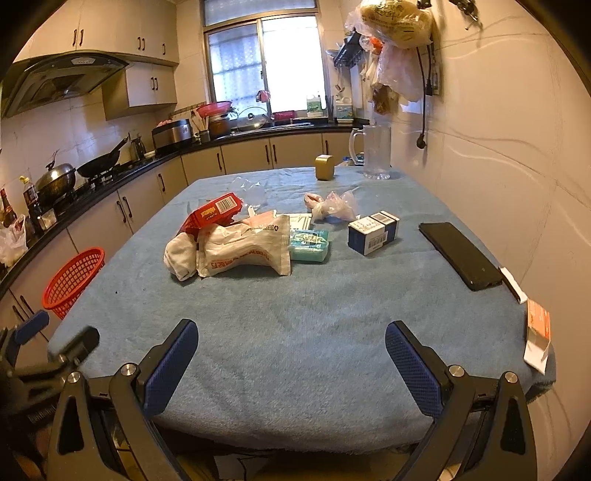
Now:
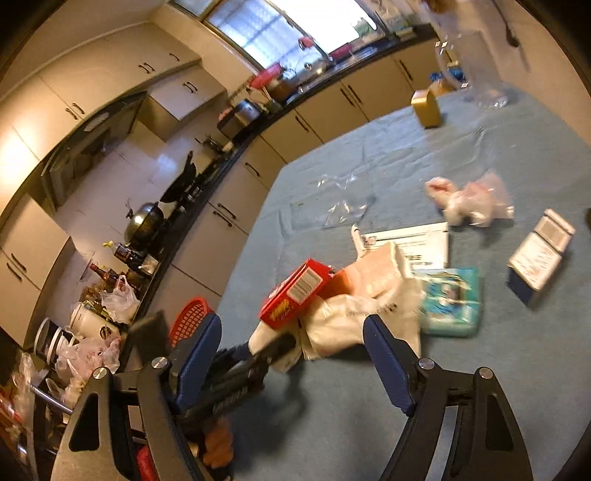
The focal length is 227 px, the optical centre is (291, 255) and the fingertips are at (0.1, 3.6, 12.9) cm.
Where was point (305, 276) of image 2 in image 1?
[227, 199]
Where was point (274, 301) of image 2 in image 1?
[204, 207]
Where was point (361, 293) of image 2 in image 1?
[252, 227]
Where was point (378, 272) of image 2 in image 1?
[263, 221]
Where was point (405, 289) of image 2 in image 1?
[284, 221]
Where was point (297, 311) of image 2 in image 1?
[216, 219]
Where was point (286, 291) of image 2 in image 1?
[214, 203]
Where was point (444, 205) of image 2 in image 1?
[313, 206]
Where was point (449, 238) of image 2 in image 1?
[312, 224]
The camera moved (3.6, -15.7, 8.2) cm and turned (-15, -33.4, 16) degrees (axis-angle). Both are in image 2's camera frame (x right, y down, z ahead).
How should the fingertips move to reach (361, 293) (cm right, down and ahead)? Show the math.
Match in image 1: (252, 227)
Lens distortion: small
Without the rotation = (252, 227) rotated by (15, 33.4, -16) degrees = (374, 151)
Shift in y = 151 - 293 = -142 px
Pixels from centre = 151 - 255 = -104 px
Depth = (focal length × move down - pixels from centre × move ahead) / shift = (227 × (-15.7) - (-104) × 8.2) / (-142) = (-3563.9 - (-852.8)) / (-142) = -2711.1 / (-142) = 19.1 cm
Right of the camera ≈ 6.2 cm
Down from the camera ≈ 3.4 cm
From the fingertips = (right, down, depth) - fingertips = (6.2, 3.4, 19.1) - (0.1, 3.6, 12.9) = (6.1, -0.2, 6.2) cm
Between the fingers? no
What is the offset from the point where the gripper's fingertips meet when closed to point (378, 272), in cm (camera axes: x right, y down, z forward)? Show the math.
Match in image 1: (263, 221)
Lens distortion: small
Without the rotation = (263, 221) rotated by (15, 33.4, -16) degrees = (385, 139)
Shift in y = 139 - 272 = -133 px
Pixels from centre = 139 - 255 = -116 px
Depth = (focal length × move down - pixels from centre × move ahead) / shift = (227 × (-15.7) - (-116) × 8.2) / (-133) = (-3563.9 - (-951.2)) / (-133) = -2612.7 / (-133) = 19.6 cm
Right of the camera ≈ 7.9 cm
Down from the camera ≈ 1.5 cm
From the fingertips = (right, down, depth) - fingertips = (7.9, 1.5, 19.6) - (0.1, 3.6, 12.9) = (7.8, -2.1, 6.7) cm
Between the fingers? no
